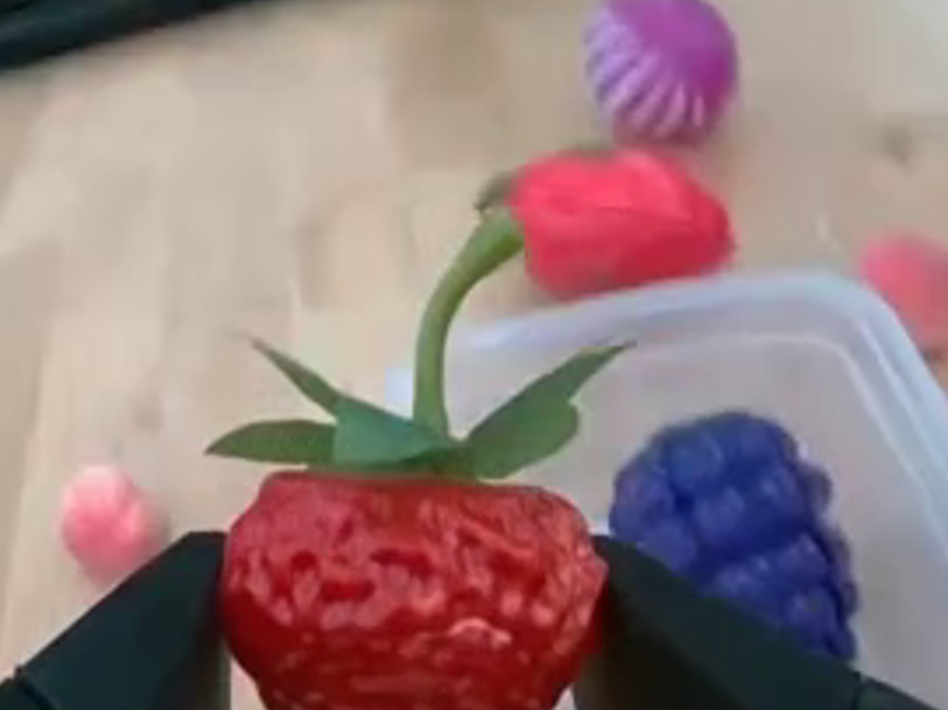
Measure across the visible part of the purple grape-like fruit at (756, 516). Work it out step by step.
True size ≈ 5.0 cm
Opposite edges: (638, 452), (847, 566)
Apparent size = sqrt((847 - 638)^2 + (566 - 452)^2) = 238 px
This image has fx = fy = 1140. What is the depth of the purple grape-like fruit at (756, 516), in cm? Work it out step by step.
Depth = focal length * true size / apparent size = 1140 * 5.0 / 238 = 23.9 cm
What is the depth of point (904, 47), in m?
0.413
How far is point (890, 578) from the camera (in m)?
0.274
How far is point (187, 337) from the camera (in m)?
0.407
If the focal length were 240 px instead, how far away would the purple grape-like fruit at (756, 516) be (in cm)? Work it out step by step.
Depth = focal length * true size / apparent size = 240 * 5.0 / 238 = 5.0 cm
